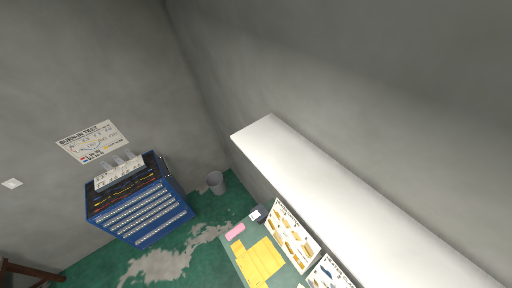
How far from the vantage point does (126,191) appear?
1.835m

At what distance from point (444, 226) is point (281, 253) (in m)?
1.147

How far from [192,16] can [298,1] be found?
0.920m

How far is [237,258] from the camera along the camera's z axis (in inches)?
57.02

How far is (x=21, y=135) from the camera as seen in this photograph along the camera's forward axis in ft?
4.916

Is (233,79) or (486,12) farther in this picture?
(233,79)

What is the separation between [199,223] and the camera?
2.537 metres

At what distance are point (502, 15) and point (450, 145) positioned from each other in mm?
216

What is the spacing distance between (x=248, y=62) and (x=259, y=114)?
0.282 m

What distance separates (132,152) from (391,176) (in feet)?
7.304

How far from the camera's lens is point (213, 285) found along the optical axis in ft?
6.760

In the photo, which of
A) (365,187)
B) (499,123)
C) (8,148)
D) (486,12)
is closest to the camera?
(486,12)

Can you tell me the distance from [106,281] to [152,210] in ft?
3.546

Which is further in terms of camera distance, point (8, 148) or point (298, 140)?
point (8, 148)

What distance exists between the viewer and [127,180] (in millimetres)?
1924

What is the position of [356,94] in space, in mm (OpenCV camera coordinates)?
(251, -123, 501)

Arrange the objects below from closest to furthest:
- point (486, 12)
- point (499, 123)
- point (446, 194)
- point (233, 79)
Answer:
point (486, 12) < point (499, 123) < point (446, 194) < point (233, 79)

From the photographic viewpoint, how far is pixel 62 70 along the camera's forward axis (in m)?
1.429

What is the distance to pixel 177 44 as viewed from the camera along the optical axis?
5.725ft

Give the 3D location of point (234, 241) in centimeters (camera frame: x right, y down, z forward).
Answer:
(-16.4, 74.4, 153.4)

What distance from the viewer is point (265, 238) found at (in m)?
1.514

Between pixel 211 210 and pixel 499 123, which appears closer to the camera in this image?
pixel 499 123

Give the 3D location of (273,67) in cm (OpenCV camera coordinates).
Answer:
(6.5, -28.4, 74.7)
